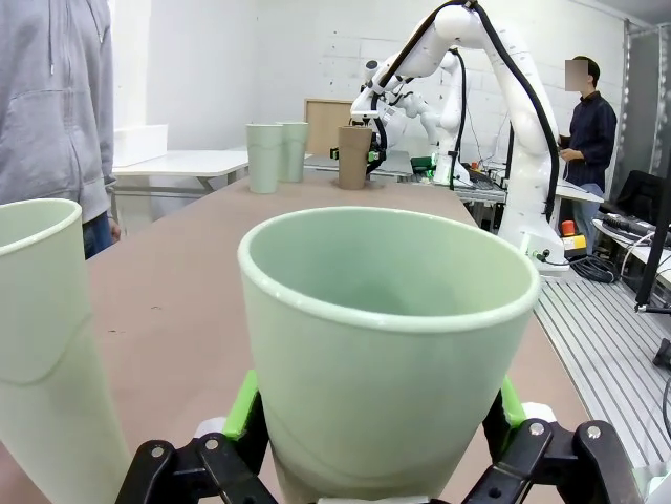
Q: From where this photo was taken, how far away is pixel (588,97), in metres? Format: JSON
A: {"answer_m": 1.98}
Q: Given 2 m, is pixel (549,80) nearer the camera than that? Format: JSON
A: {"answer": false}
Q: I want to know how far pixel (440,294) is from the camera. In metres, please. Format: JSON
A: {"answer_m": 0.13}
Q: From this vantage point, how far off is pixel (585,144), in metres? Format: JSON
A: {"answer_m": 2.01}
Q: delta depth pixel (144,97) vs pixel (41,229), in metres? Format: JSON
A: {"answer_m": 1.57}
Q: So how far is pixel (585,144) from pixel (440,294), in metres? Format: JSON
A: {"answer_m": 2.56}
